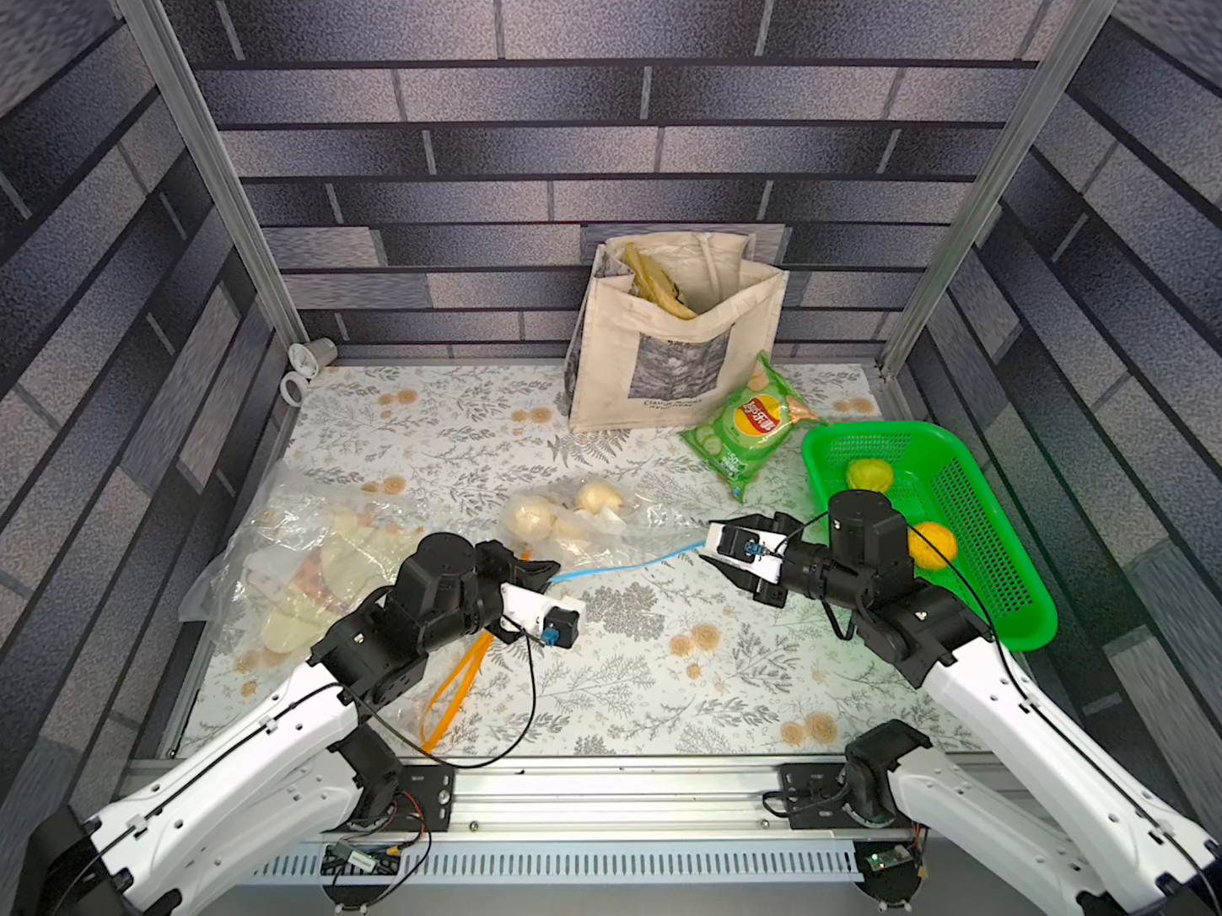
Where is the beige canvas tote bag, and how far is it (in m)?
(662, 330), 0.911 m
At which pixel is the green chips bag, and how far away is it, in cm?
(734, 442), 101.4 cm
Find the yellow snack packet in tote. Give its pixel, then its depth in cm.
(652, 280), 96.9 cm
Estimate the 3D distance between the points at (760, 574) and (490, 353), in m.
0.779
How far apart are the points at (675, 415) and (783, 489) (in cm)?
22.9
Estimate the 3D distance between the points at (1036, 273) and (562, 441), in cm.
76.7
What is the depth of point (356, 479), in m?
1.063
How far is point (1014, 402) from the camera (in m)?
0.928
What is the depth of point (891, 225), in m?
1.047
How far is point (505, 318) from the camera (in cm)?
119.9
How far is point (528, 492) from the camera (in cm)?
104.6
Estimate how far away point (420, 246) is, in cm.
107.7
